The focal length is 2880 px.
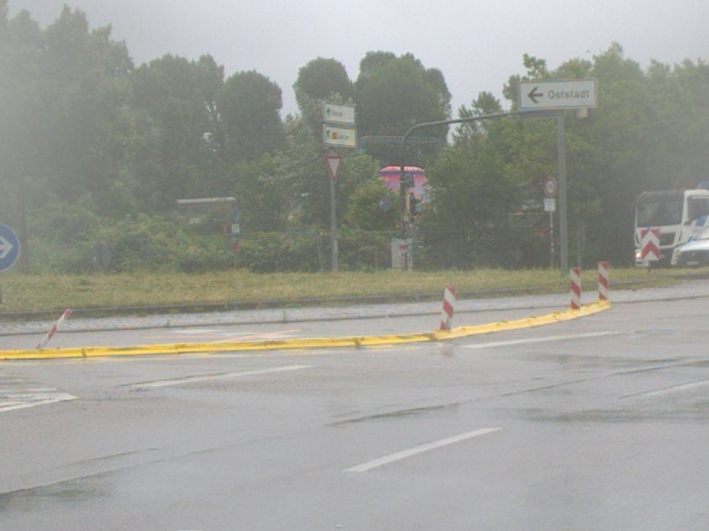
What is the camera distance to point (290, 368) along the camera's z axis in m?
25.2

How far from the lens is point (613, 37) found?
45.4 m

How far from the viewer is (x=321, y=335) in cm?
3113

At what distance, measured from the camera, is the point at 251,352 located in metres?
28.3

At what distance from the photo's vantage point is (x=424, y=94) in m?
45.8

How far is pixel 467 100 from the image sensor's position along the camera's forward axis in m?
45.6

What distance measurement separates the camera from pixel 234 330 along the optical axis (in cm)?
3228

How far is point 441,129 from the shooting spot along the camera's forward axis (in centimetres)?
4574
